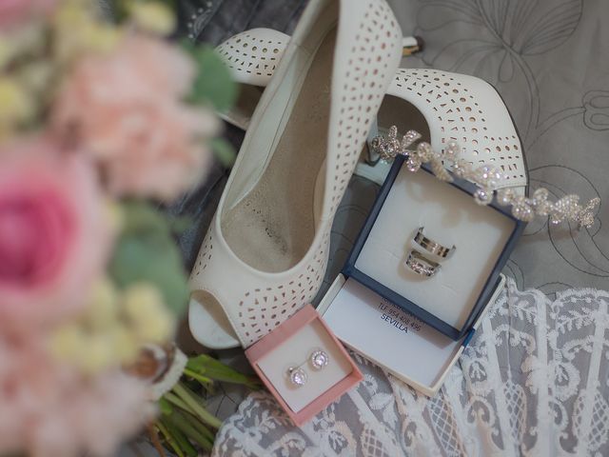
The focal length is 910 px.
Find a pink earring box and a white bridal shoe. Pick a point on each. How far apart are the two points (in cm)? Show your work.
Pink earring box: pixel (284, 339), depth ≈ 50.3 cm
White bridal shoe: pixel (402, 106), depth ≈ 55.1 cm
Difference across the image ≈ 15.3 cm
Depth difference = 55.1 − 50.3 = 4.8 cm
Total distance = √(difference across the image² + depth difference²) = √(15.3² + 4.8²) = 16.0 cm
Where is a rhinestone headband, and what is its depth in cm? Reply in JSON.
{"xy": [483, 181], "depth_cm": 48.6}
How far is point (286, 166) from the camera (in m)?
0.544
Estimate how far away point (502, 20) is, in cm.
57.1
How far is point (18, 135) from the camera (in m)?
0.314
